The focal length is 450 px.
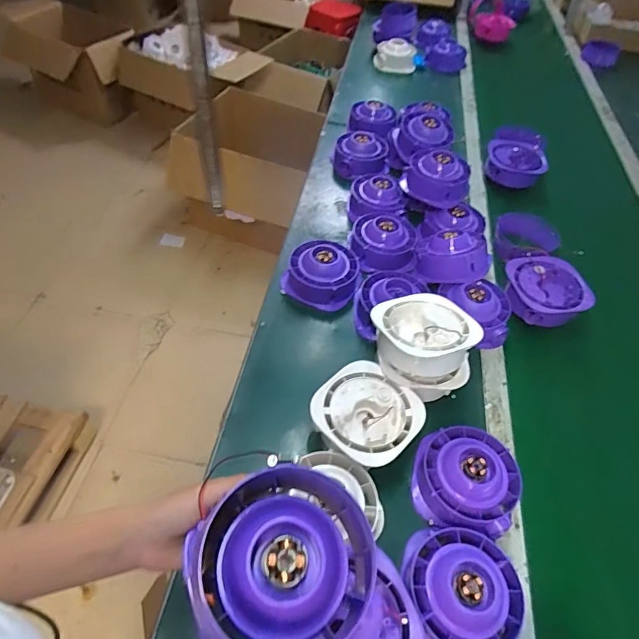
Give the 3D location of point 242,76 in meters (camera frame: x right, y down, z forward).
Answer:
(-0.366, -1.148, 2.109)

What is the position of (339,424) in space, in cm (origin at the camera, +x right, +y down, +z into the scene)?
(2.8, 14.6, 62.0)

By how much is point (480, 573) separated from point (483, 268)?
0.49 m

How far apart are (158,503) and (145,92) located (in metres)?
2.57

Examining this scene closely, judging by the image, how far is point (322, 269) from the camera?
80.9cm

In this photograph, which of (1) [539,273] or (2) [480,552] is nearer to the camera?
(2) [480,552]

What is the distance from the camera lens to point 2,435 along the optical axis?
1235 mm

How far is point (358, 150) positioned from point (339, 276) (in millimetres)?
428

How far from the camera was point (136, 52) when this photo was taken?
229.6cm

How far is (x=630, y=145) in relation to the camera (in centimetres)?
125.8

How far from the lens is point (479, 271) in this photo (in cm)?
80.6

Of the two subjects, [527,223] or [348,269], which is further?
[527,223]

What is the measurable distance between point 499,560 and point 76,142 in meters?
2.80

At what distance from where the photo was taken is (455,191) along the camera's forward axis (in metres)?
0.91

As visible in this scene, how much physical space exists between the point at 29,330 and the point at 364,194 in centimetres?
150.1

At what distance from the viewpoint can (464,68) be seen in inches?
59.10

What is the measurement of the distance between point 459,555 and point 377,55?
4.927 feet

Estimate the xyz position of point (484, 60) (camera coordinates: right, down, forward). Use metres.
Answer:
(0.596, -0.935, 1.611)

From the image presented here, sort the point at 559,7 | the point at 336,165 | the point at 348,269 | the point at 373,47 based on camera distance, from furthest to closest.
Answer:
the point at 559,7, the point at 373,47, the point at 336,165, the point at 348,269

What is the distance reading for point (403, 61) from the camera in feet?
4.81

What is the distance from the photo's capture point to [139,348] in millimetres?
1649

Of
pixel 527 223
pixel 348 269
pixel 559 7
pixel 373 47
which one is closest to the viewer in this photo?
pixel 348 269

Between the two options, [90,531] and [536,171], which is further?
[536,171]
